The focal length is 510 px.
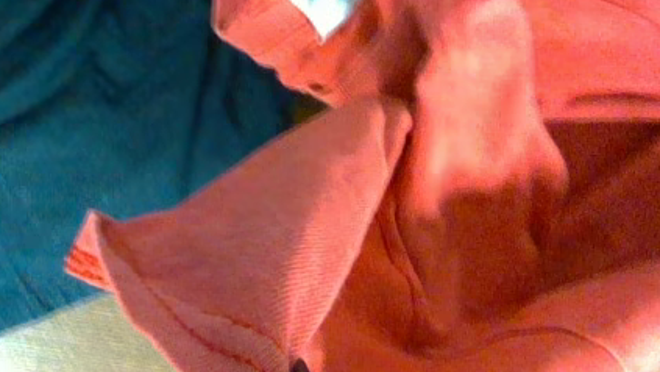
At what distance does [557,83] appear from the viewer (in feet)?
0.844

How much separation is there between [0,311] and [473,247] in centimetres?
23.1

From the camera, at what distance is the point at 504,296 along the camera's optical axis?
23.4 centimetres

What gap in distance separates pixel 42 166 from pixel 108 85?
50 millimetres

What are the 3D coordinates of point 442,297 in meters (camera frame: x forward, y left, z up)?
(0.229, -0.049, -0.050)

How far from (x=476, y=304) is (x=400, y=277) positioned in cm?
3.6

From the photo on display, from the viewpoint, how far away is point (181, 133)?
0.238 m

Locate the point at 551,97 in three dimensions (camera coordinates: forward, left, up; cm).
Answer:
(25.9, -10.6, 4.2)

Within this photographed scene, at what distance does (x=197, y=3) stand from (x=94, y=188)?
10.0cm

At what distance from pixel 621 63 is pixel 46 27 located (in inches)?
10.76

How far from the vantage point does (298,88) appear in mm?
235

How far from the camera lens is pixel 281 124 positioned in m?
0.245

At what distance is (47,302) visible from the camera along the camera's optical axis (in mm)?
241

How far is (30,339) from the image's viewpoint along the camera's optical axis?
0.822ft

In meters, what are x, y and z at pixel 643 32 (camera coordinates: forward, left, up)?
(0.258, -0.148, 0.073)

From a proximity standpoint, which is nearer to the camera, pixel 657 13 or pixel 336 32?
pixel 336 32

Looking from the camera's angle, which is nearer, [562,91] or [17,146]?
[17,146]

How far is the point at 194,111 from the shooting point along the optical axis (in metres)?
0.238

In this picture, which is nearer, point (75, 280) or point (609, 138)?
point (75, 280)

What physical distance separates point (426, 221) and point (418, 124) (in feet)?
0.139

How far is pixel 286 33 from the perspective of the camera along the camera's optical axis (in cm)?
22.7
